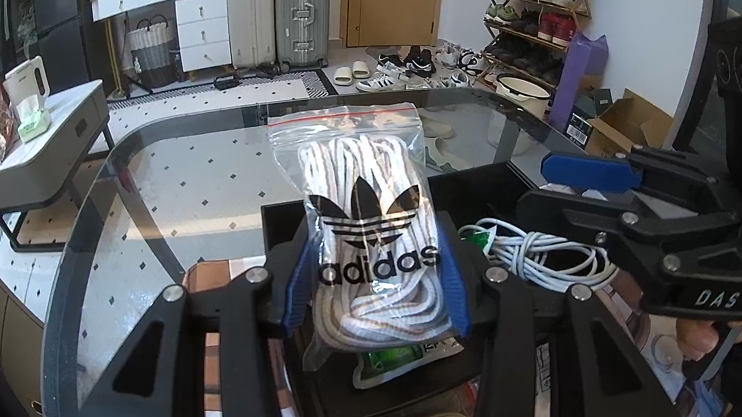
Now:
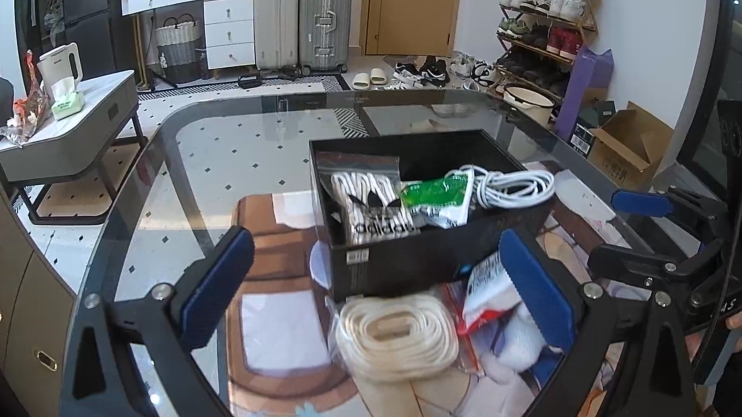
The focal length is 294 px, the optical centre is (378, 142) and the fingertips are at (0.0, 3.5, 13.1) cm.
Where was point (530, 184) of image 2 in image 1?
[584, 255]
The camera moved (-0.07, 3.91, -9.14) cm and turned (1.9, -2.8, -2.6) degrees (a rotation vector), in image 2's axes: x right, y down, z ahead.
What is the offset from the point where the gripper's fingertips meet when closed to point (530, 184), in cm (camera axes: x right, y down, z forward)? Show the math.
Match in image 1: (584, 255)
Lens distortion: too large to triangulate
Depth ≈ 21.3 cm
Right of the camera ≈ 12.3 cm
Down from the camera ≈ 3.4 cm
From the fingertips = (right, down, depth) - fingertips = (12.3, 3.4, 21.3) - (0.0, 3.5, 13.1) = (12.3, -0.1, 8.2) cm
Would closing now pinch that exact spot? no
